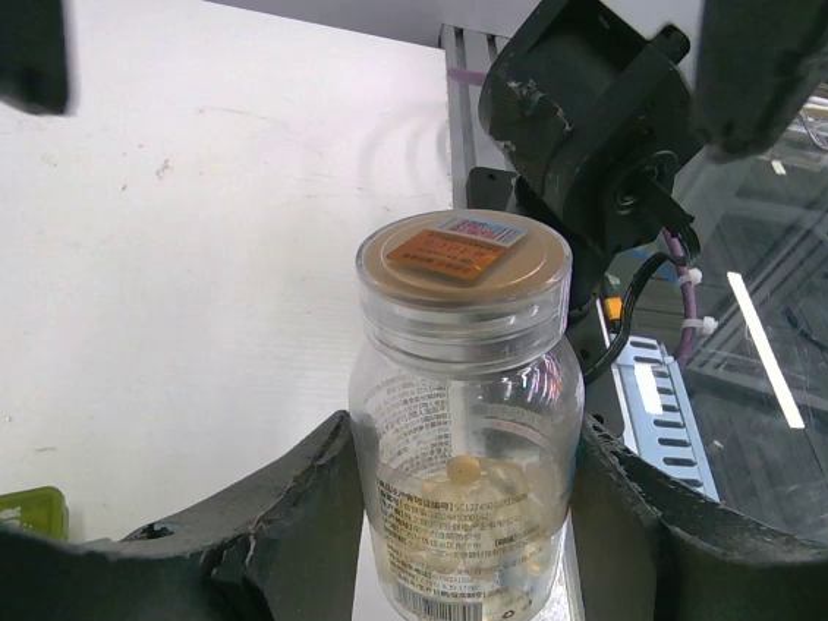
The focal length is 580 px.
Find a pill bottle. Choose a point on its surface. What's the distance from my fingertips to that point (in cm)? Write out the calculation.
Where the fingertips would meet: pixel (470, 427), depth ≈ 14.9 cm
Pill bottle: pixel (466, 387), depth ≈ 10.0 cm
Forward = object depth - fingertip depth = 10.0 - 14.9 = -4.9 cm
Right of the fingertips ≈ -0.1 cm
Down from the fingertips ≈ -1.3 cm
Total distance = √(forward² + right² + down²) = √((-4.9)² + (-0.1)² + (-1.3)²) = 5.1 cm
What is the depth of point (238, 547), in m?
0.07
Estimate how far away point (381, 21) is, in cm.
50.0
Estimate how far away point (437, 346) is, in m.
0.09
